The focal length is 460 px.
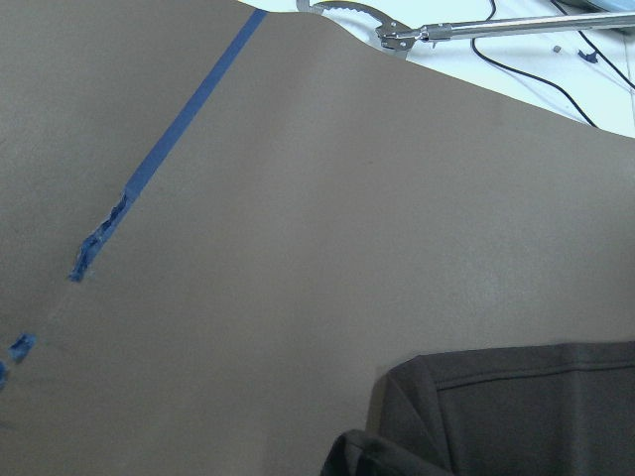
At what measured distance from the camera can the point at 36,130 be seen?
27.1cm

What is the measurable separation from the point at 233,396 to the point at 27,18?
0.301 meters

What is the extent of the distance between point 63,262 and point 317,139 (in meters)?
0.167

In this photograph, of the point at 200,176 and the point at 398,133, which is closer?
the point at 200,176

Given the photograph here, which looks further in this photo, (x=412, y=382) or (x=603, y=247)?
(x=603, y=247)

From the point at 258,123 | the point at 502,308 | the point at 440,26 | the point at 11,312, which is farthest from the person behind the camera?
the point at 440,26

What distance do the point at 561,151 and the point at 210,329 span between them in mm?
281

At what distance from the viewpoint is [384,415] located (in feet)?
0.714

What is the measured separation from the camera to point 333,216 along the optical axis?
10.81 inches

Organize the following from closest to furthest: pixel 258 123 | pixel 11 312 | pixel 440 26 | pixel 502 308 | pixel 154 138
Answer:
1. pixel 11 312
2. pixel 502 308
3. pixel 154 138
4. pixel 258 123
5. pixel 440 26

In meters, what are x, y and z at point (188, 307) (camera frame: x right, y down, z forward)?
(-0.065, 0.033, 0.230)

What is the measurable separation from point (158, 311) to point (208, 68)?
7.22 inches

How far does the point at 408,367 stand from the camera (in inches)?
9.15

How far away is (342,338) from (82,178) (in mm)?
169

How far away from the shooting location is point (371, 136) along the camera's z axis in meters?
0.315

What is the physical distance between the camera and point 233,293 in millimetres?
238

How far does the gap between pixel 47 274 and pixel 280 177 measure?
0.446 feet

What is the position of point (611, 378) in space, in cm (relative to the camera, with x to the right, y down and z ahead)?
(15.9, 7.4, 24.8)

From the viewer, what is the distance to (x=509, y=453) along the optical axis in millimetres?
217

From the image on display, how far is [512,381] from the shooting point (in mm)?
237

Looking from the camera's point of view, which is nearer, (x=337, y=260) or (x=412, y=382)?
(x=412, y=382)

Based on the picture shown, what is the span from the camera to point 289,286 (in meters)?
0.246

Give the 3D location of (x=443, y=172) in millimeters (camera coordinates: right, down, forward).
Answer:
(84, -46, 309)
